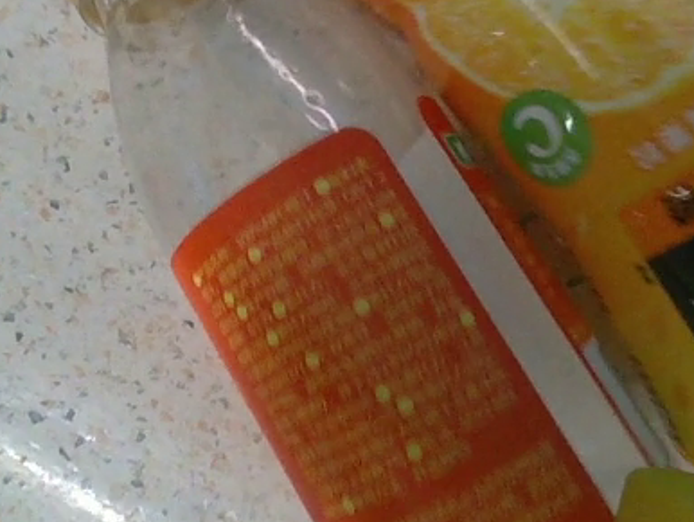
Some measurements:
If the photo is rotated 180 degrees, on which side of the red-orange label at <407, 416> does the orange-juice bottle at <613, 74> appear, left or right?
left
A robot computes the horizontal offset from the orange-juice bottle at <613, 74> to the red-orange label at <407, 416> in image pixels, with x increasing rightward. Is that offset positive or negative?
negative
